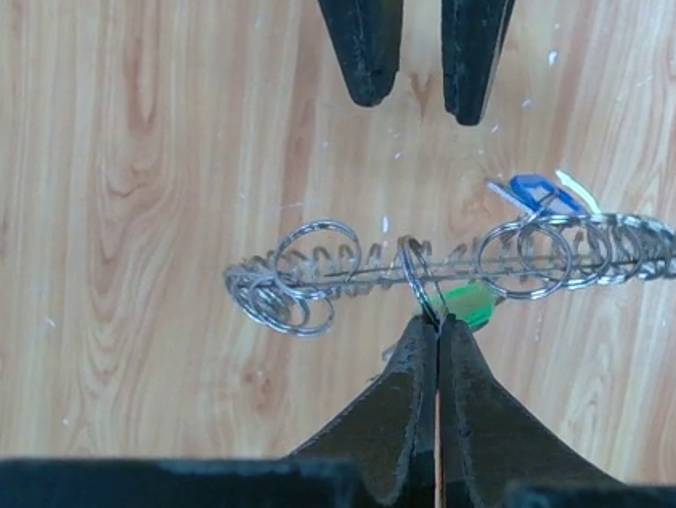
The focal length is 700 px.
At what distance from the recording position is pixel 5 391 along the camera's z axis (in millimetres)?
474

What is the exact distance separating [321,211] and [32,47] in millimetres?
192

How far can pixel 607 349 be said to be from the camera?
0.36 metres

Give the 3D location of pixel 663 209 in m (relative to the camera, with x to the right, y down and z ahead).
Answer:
(0.172, -0.023, 0.345)

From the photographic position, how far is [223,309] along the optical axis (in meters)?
0.42

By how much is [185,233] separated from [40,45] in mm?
134

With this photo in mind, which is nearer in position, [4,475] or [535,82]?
[4,475]

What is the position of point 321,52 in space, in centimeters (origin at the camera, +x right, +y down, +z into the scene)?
(-0.7, -10.9, 38.0)

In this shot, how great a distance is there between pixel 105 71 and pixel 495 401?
0.38 metres

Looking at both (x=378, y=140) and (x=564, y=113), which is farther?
(x=378, y=140)

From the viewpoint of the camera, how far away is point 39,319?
1.501 ft

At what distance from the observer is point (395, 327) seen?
39.6cm

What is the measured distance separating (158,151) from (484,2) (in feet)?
1.12

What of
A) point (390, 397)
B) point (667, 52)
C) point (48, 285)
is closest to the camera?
point (390, 397)

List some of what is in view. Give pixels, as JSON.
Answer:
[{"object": "green key", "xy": [468, 303]}, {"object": "blue key", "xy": [533, 192]}]

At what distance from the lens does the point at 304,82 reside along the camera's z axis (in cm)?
38.5

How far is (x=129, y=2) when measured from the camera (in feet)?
1.33

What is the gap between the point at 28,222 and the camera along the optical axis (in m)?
0.45
